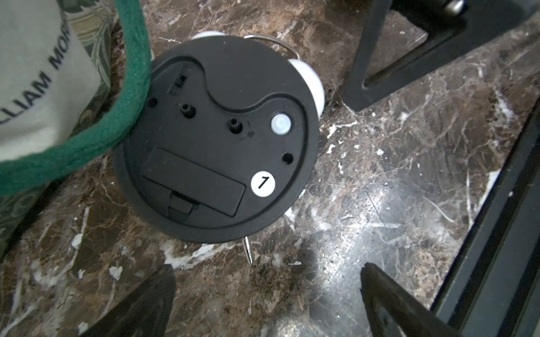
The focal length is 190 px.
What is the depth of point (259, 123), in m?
0.110
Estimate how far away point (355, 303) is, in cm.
13.6
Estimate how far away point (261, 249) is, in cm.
14.4
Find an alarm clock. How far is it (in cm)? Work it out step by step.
Position in the image: (216, 140)
Endpoints: (146, 103), (309, 175)
Size in the image = √((309 − 146)² + (175 − 103)²) = 178 px
Physical size ≈ 10.2 cm
Distance = focal length × physical size / size in the image = 190 × 10.2 / 178 = 10.9 cm
